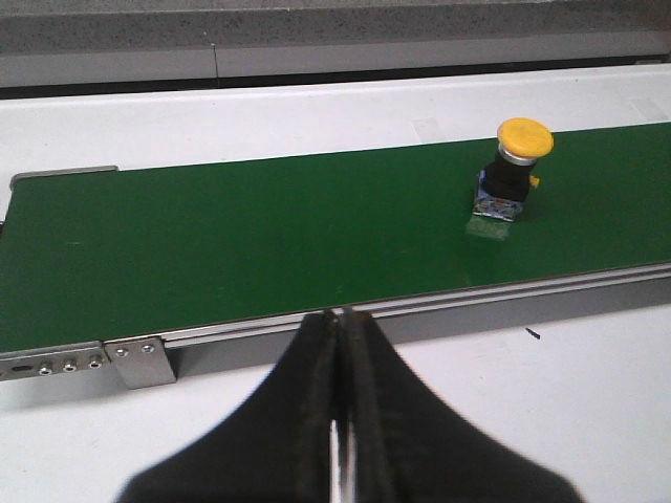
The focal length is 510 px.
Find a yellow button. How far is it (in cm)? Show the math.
Location: (525, 136)
Edges: (498, 137), (552, 137)
Span in pixels = 552 - 498 = 54 px
Actual span ≈ 3.5 cm
Distance = focal length × actual span / span in pixels = 510 × 3.5 / 54 = 33.1 cm
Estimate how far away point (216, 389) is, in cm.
37.2
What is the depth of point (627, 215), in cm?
40.4
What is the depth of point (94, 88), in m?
0.567
